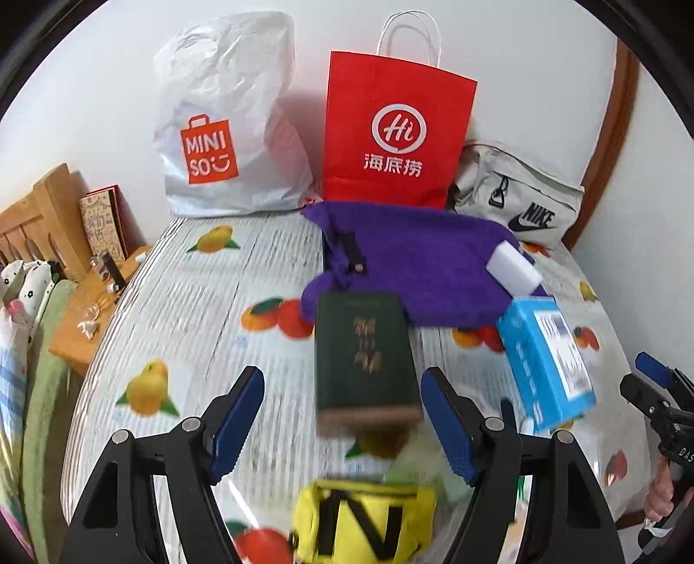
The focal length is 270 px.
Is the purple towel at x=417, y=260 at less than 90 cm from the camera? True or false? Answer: True
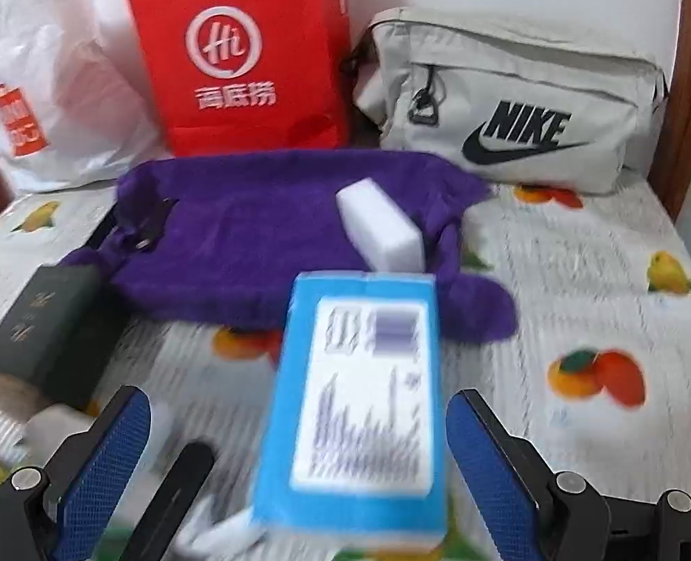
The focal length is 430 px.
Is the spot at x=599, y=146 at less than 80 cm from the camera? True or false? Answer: True
